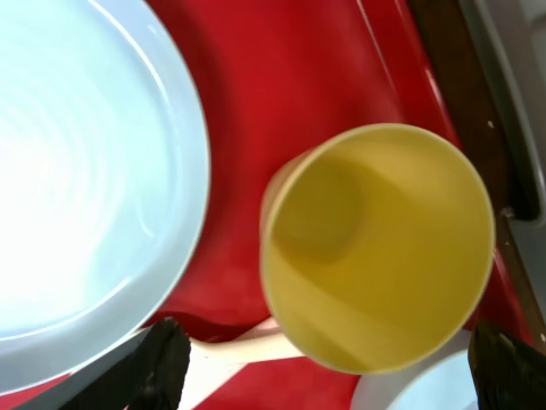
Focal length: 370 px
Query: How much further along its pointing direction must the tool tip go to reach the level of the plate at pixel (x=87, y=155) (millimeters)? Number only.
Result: 78
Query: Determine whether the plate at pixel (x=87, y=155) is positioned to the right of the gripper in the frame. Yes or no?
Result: no
